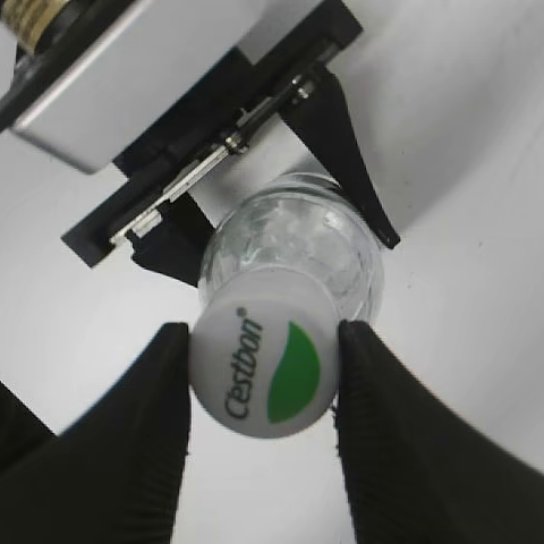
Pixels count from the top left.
**Question:** how far is the hand from the white cap near (263,367) at the finger tips
(in centimeters) Round it.
**Answer:** ~2 cm

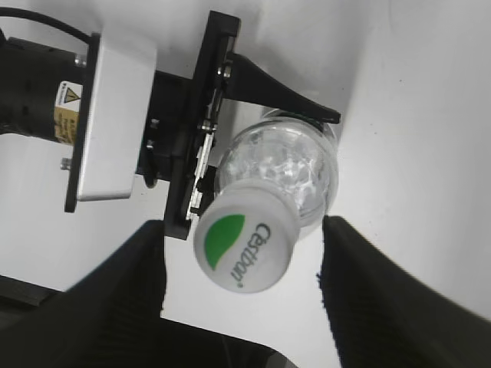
**Question:** how far is the hand from the bottle shoulder near (296,165) at the finger tips
(in centimeters) Round it.
**Answer:** ~5 cm

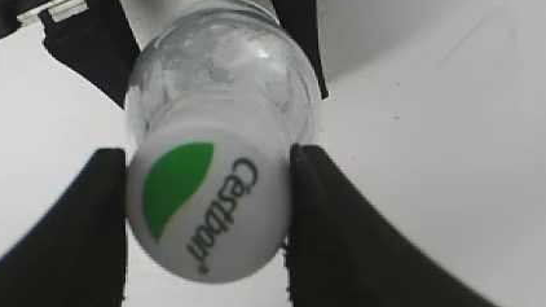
**Question:** how far is the hand from the bottle near (220,71) at the finger tips
(in centimeters) Round it.
**Answer:** ~4 cm

